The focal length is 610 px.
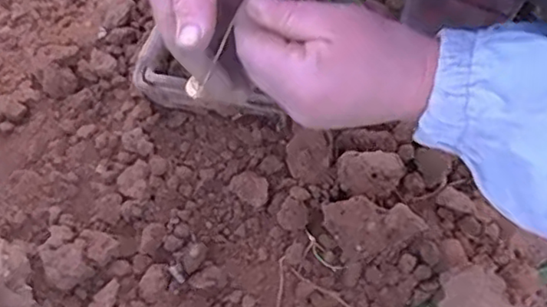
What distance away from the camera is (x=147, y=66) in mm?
482

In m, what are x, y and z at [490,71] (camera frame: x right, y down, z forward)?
(0.105, -0.040, 0.313)

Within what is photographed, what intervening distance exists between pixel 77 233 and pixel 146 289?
0.253 feet

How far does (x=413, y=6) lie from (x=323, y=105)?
265 millimetres

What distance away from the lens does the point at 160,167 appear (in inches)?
20.14

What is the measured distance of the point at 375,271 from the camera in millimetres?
528

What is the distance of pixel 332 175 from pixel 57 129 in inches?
9.62

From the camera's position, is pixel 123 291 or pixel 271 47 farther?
pixel 123 291

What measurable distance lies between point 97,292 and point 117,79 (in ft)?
0.619

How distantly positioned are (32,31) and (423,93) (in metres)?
0.408

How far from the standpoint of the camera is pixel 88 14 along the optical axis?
22.30 inches

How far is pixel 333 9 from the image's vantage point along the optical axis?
32.2 cm

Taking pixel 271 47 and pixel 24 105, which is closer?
pixel 271 47

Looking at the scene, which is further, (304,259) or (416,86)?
(304,259)

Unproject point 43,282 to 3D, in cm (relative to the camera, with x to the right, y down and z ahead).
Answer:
(-19.5, 11.0, 49.6)

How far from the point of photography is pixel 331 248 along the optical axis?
518mm

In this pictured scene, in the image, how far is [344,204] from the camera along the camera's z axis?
0.502 meters

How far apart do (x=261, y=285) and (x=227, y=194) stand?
8.4 centimetres

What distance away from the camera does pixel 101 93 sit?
0.540 metres

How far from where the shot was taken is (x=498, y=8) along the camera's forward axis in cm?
54.5

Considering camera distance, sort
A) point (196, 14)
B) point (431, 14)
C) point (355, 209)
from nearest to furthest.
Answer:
point (196, 14), point (355, 209), point (431, 14)

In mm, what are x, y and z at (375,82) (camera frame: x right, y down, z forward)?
(51, -36, 319)

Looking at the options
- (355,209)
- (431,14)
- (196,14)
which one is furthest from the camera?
(431,14)
